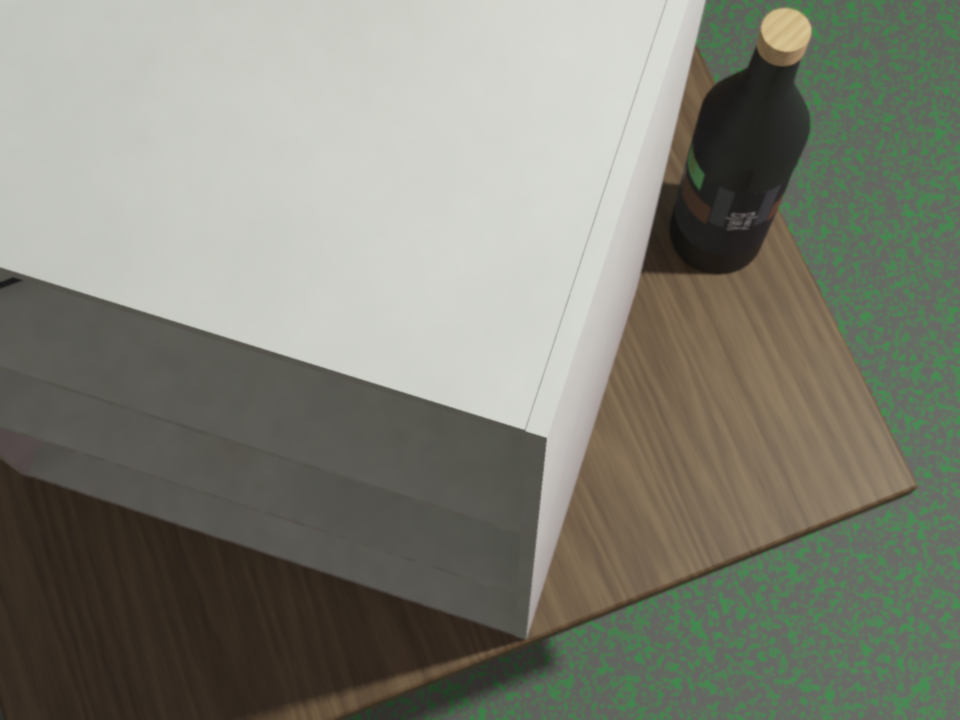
Determine the distance from the spot at pixel column 633, row 14 to the bottle at column 743, row 152.
About 390mm

I want to know how far the bottle at column 743, row 152 is from the camera.
About 948mm

How far into the scene is the spot at pixel column 153, row 511, counting from the camera?
About 1071mm

How far from the camera would you say the spot at pixel column 85, row 11 is?
About 580mm

I want the one farther from the camera, the spot at pixel column 800, row 225 or the spot at pixel column 671, row 171.
The spot at pixel column 800, row 225

